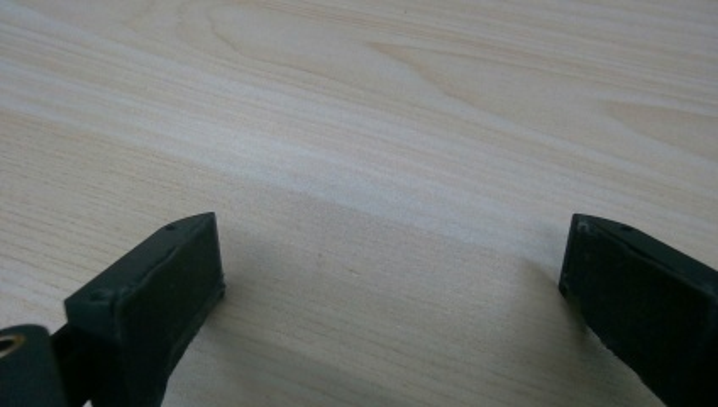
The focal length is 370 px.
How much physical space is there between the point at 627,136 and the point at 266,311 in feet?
0.421

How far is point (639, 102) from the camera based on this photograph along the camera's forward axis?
0.130 meters

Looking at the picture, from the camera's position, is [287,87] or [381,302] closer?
[381,302]

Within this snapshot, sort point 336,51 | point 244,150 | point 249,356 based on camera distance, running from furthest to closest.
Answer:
point 336,51 → point 244,150 → point 249,356

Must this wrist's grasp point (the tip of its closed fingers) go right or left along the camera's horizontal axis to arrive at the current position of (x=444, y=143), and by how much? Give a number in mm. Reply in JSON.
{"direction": "right", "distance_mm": 20}

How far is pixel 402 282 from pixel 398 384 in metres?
0.025

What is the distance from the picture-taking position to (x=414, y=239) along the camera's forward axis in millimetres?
106

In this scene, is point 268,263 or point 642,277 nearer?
point 642,277

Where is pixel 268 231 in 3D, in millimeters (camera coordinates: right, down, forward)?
(-26, 8, 107)

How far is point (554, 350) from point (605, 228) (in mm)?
37

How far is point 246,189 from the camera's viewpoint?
4.47 inches

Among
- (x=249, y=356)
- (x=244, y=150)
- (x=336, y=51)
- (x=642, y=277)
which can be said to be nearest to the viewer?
(x=642, y=277)

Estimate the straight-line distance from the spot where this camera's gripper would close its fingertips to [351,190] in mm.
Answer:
15

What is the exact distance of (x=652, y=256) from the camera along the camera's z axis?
0.214 feet

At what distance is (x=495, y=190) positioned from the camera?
113 mm

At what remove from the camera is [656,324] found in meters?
0.065

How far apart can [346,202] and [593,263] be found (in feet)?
0.212

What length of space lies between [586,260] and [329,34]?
0.120m

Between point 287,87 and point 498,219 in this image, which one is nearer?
point 498,219

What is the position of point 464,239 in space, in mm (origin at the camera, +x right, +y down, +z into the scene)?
(31, 11, 106)

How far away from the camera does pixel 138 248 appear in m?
0.066

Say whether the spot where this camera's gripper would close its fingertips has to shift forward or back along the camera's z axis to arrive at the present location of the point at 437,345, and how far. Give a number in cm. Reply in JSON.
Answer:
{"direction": "back", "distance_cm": 1.9}

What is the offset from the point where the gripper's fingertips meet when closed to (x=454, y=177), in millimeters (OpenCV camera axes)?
(21, -15, 3)

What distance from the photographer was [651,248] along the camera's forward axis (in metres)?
0.068

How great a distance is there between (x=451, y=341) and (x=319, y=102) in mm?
87

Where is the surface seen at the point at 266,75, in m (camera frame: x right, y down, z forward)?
(-0.034, -0.047, 0.135)

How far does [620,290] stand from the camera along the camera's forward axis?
71 mm
